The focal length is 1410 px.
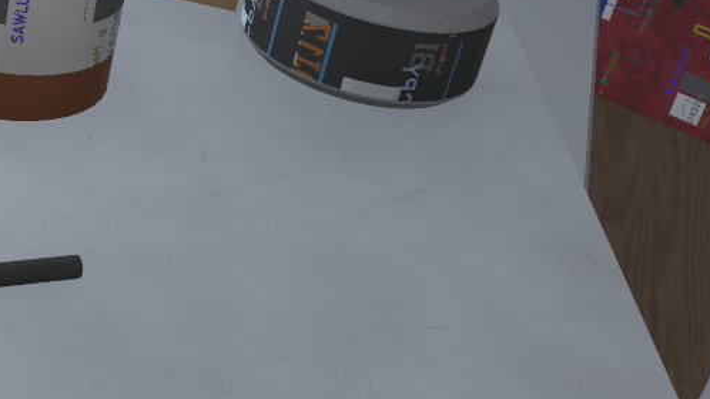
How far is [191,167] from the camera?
0.40 m

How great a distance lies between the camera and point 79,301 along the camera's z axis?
0.33 m

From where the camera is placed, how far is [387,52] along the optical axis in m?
0.45

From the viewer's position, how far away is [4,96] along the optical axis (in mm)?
391

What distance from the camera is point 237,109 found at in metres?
0.44

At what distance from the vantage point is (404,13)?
1.471ft

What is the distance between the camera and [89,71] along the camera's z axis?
0.40 m
